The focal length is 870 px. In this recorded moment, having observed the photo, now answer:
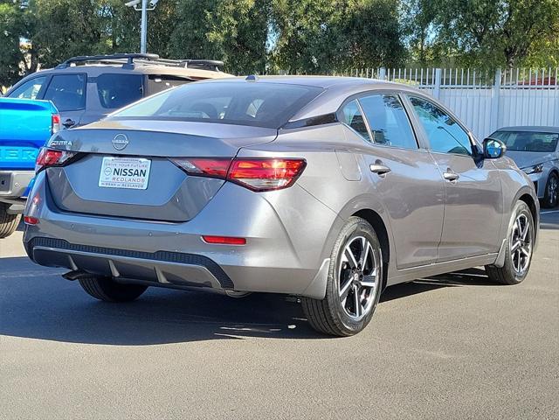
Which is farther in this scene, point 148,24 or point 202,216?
point 148,24

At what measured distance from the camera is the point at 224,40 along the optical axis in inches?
1227

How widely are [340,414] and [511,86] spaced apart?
58.0 feet

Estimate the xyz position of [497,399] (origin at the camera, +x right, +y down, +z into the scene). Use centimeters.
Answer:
(107, 93, 428)

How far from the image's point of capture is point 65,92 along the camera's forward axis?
11.0 m

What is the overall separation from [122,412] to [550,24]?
915 inches

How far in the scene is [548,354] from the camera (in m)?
5.18

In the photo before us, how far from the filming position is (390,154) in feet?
18.7

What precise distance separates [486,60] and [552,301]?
63.0ft

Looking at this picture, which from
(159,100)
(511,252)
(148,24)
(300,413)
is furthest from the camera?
(148,24)

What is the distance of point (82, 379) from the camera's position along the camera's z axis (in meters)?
4.39

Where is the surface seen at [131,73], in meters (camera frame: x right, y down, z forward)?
(-1.82, -1.68, 10.64)

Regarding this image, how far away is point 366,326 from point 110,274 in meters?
1.72

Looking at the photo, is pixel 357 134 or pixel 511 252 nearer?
pixel 357 134

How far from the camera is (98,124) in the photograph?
534 cm

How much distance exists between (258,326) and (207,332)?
0.39 metres

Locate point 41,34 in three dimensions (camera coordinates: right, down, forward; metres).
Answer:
(-11.04, -8.13, 40.25)

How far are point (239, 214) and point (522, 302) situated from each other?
303 centimetres

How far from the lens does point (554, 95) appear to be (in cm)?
1983

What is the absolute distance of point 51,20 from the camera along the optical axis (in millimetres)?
39812

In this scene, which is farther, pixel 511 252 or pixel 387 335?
pixel 511 252

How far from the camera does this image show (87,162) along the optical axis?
202 inches

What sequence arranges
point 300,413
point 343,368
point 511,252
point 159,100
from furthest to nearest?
point 511,252
point 159,100
point 343,368
point 300,413
